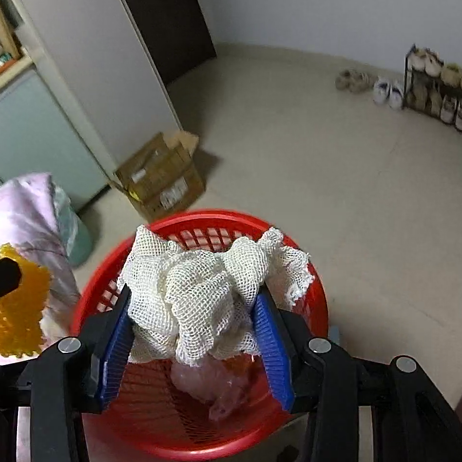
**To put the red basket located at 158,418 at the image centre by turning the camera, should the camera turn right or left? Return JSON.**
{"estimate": "left"}

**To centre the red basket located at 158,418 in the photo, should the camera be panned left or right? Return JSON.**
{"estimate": "left"}

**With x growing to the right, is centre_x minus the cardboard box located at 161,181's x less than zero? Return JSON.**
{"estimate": "no"}

